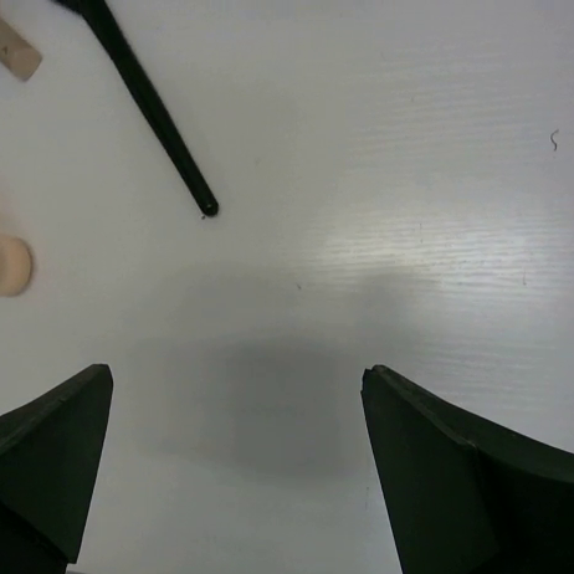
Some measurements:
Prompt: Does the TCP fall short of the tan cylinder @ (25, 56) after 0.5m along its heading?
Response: no

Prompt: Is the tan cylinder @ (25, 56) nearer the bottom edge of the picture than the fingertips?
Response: no

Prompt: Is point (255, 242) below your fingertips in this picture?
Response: no

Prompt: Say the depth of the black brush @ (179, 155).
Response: 0.279m

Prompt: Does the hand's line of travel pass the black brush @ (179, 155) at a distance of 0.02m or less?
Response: no

